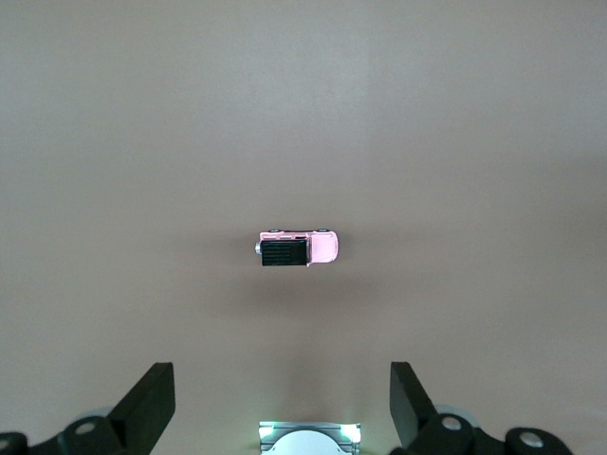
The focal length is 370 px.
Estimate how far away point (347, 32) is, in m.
0.54
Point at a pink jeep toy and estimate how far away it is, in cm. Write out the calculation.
Pixel: (281, 246)
Edges: (255, 248), (338, 246)
Apparent size = √((338 − 255)² + (248 − 246)²) = 83 px
Physical size ≈ 13.2 cm
Distance = focal length × physical size / apparent size = 370 × 13.2 / 83 = 58.8 cm
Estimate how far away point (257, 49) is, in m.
0.55
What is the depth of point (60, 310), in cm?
65.7
